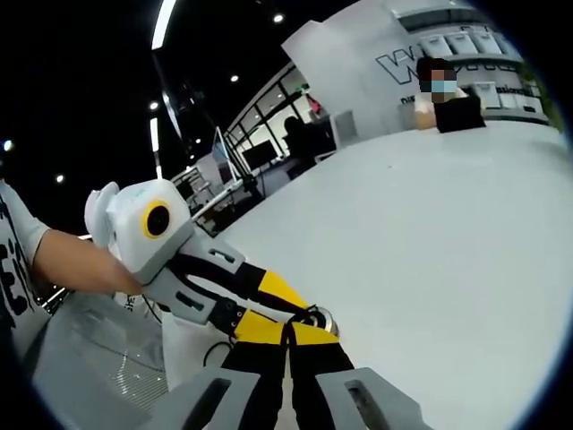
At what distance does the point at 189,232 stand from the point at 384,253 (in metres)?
0.201

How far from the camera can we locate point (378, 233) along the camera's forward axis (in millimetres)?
223

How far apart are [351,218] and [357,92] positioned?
2347mm

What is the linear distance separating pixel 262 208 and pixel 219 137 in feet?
1.112

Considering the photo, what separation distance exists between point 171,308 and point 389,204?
30.6 centimetres

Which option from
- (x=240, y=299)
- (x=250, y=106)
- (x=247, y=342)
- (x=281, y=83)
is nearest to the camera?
(x=247, y=342)

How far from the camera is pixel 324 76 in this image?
182.6 cm

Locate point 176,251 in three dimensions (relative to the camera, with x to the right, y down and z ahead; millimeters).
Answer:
(-99, 19, 148)

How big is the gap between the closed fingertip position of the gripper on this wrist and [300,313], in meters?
0.022

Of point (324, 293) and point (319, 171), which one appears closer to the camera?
point (324, 293)

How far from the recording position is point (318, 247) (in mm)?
267

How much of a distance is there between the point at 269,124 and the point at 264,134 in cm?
31.5

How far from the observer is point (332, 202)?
1.275ft

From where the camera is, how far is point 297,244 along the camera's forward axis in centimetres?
30.4

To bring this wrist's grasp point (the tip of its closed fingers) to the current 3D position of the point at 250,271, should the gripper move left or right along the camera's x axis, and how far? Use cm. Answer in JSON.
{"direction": "left", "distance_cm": 3.5}

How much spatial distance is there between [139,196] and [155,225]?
25mm

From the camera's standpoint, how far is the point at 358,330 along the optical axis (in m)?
0.129

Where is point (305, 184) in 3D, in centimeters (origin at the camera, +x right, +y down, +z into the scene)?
(6.3, -16.0, 65.3)

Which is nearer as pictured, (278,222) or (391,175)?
(391,175)

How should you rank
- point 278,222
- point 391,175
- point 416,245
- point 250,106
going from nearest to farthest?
point 416,245 < point 391,175 < point 278,222 < point 250,106

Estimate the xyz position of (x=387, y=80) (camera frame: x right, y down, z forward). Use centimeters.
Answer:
(117.9, -177.5, 149.2)

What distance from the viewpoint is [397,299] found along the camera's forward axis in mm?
132

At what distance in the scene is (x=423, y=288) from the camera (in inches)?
4.94

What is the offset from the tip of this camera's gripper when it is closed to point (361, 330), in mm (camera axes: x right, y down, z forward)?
(54, 18, 2)

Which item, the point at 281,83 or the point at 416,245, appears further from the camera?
the point at 281,83

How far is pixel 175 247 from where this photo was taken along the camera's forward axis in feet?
0.477

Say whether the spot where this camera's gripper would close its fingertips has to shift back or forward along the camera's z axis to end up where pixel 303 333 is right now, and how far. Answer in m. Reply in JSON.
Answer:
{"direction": "back", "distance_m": 0.038}
